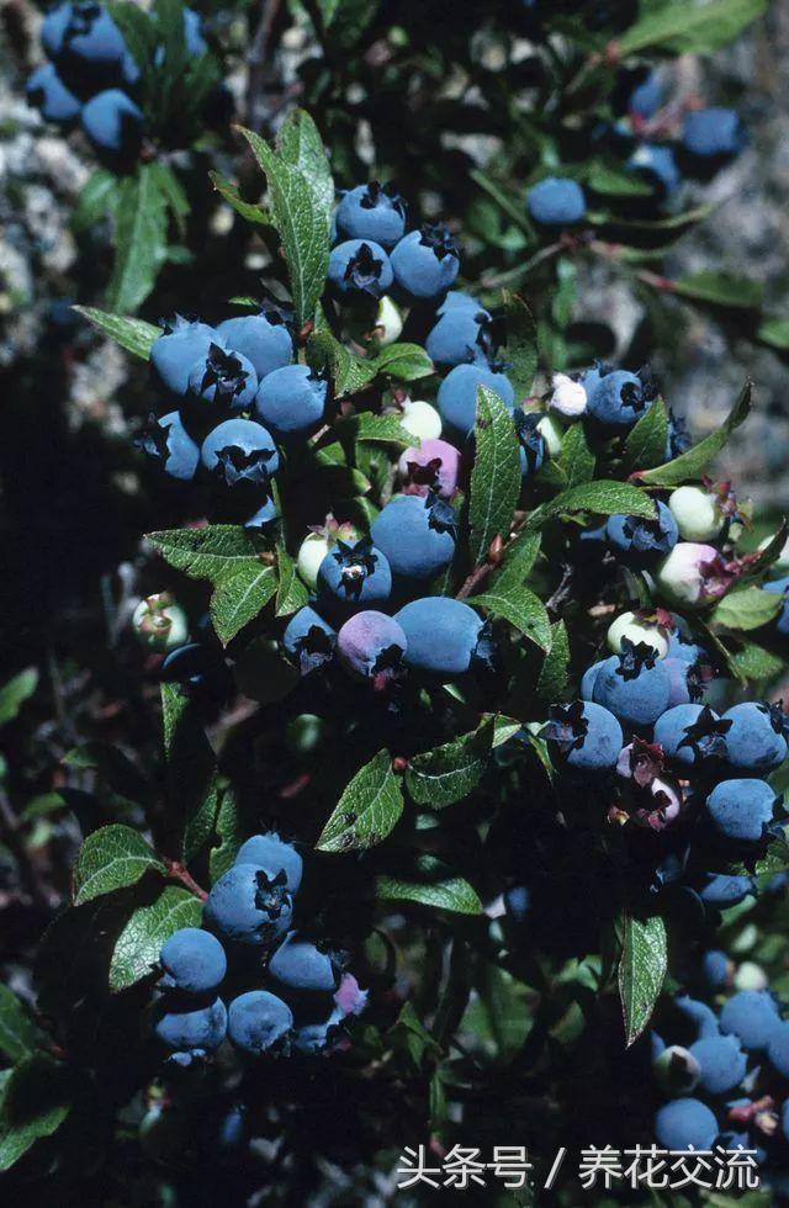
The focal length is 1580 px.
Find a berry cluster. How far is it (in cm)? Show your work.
Pixel: (258, 960)
Edge pixels: (233, 1047), (282, 842)
Size in pixels = sqrt((282 - 233)^2 + (1047 - 842)^2) = 211 px
Real size ≈ 2.3 cm
Depth = focal length * real size / size in pixels = 1580 * 2.3 / 211 = 17.2 cm
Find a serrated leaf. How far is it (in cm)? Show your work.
Pixel: (296, 226)
Edge pixels: (254, 132), (311, 319)
Size in pixels = sqrt((311 - 254)^2 + (319 - 132)^2) = 195 px
Real size ≈ 2.2 cm
Depth = focal length * real size / size in pixels = 1580 * 2.2 / 195 = 17.8 cm
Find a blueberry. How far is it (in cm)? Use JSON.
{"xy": [249, 905], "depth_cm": 16.6}
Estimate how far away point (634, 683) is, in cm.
16.7
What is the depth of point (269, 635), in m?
0.18
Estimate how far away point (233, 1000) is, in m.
0.18
